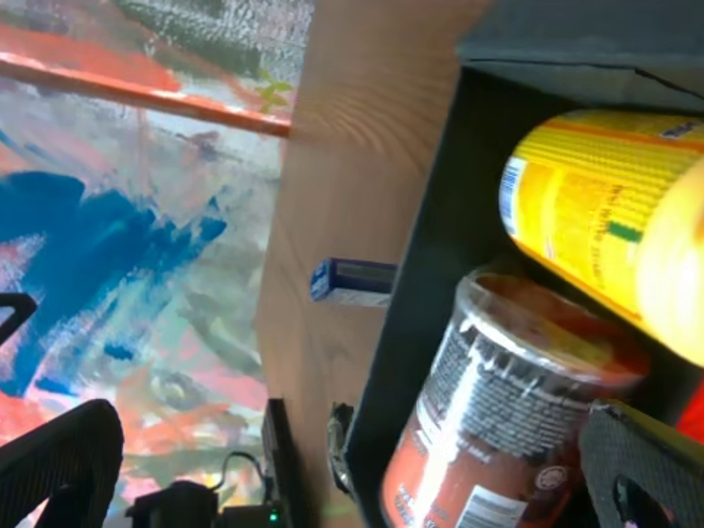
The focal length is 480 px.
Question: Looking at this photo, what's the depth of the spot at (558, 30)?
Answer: about 12.3 cm

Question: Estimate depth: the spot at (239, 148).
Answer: about 91.0 cm

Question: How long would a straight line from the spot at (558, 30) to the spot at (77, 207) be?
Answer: about 94.3 cm

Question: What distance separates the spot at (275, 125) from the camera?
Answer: about 90.7 cm

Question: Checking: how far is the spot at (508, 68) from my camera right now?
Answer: about 14.5 cm

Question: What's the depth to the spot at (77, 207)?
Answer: about 87.6 cm

